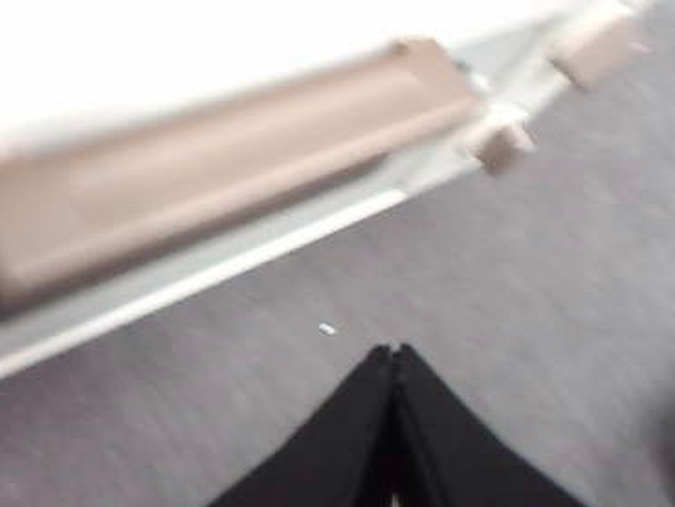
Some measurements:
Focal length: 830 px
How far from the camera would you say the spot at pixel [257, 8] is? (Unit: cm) 19.4cm.
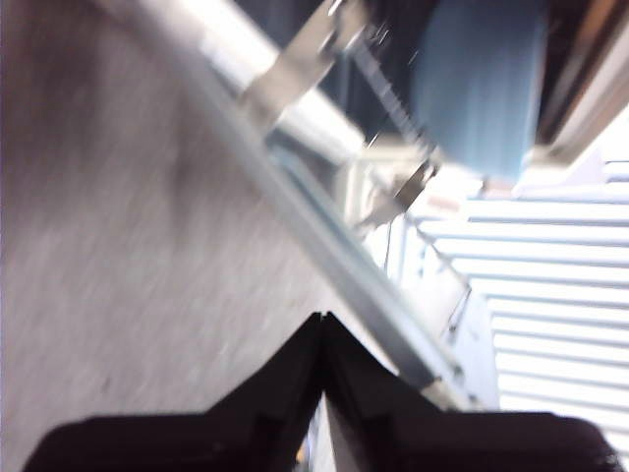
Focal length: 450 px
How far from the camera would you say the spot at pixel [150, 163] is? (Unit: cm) 20.6cm.
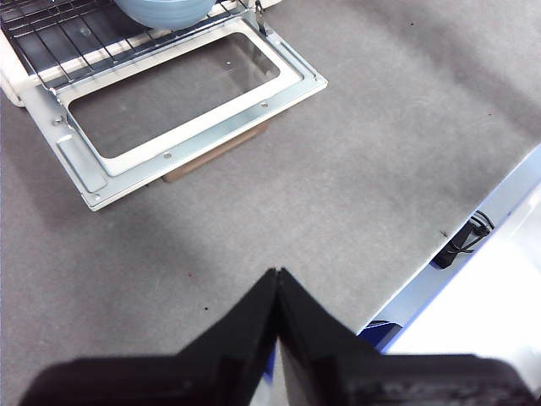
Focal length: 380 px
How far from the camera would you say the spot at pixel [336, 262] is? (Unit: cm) 40.0cm.
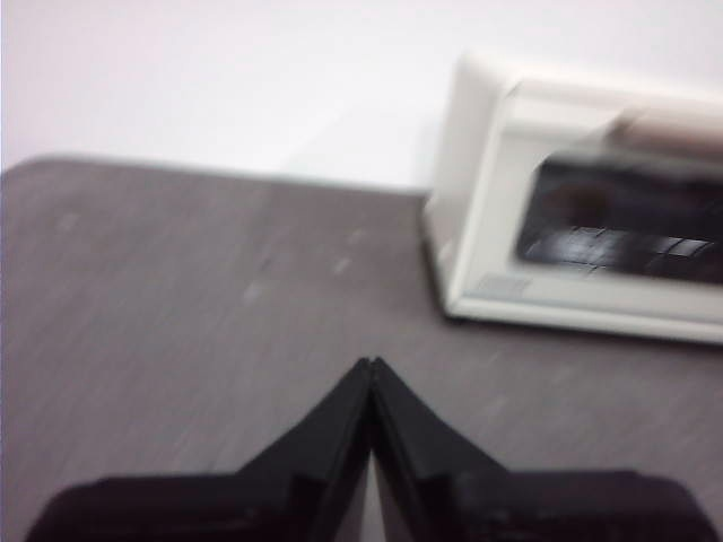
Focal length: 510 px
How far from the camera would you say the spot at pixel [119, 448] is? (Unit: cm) 29.0cm.
